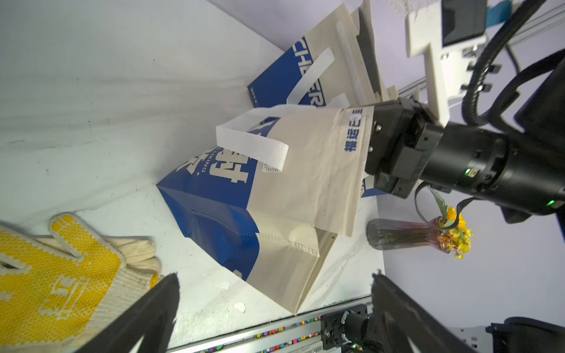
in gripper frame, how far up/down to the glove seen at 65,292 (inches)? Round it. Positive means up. -6
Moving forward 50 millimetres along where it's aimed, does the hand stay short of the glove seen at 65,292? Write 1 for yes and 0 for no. 1
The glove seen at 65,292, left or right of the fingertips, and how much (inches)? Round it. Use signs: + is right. -11
